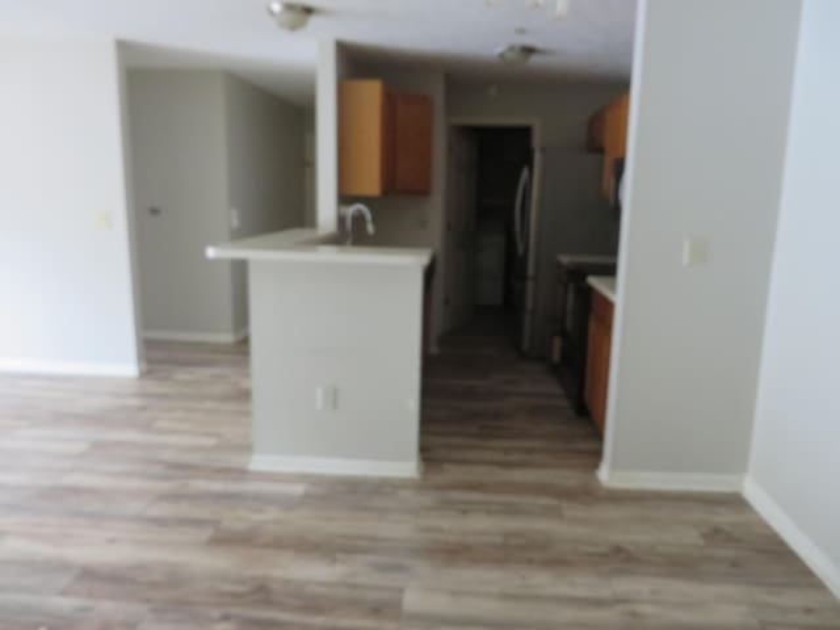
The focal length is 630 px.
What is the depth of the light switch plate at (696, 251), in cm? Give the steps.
Opposite edges: (693, 236), (693, 265)
True size ~ 12.6 cm
Apparent size = 265 - 236 = 29 px
Distance = focal length * true size / apparent size = 630 * 12.6 / 29 = 273.7 cm
